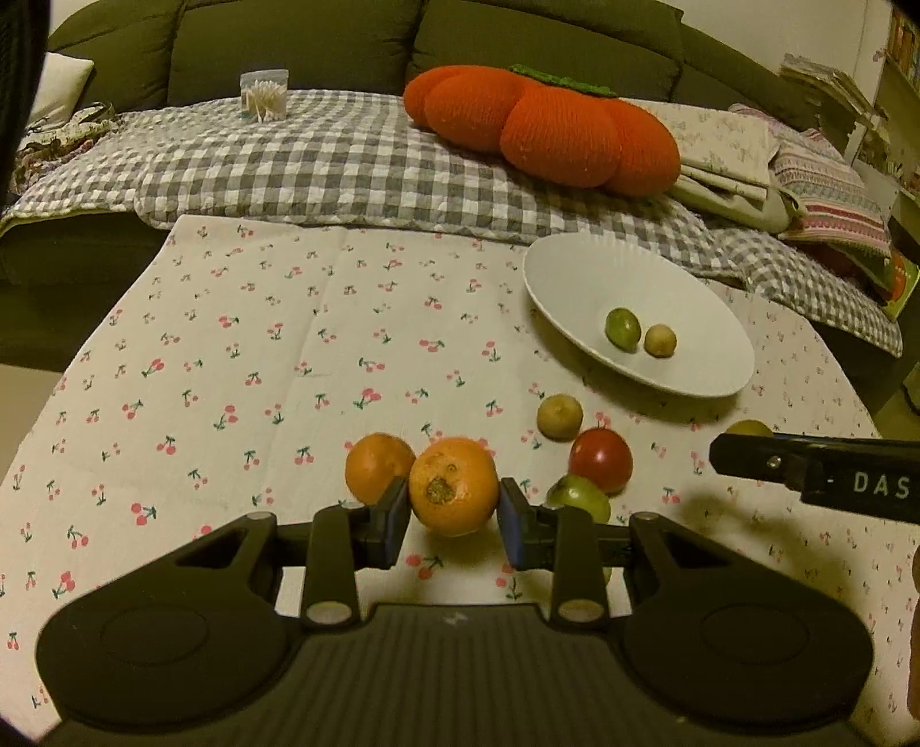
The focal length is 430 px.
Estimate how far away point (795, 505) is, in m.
0.241
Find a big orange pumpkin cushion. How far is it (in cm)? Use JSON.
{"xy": [563, 135], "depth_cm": 36.4}
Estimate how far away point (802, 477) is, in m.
0.107
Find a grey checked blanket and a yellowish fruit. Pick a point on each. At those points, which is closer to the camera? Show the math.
Grey checked blanket: at (346, 159), depth: about 38.6 cm
Yellowish fruit: at (560, 413), depth: about 24.6 cm
Depths: 24.6 < 38.6
Answer: yellowish fruit
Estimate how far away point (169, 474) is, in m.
0.195
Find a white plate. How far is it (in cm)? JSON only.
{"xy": [576, 276], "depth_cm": 36.0}
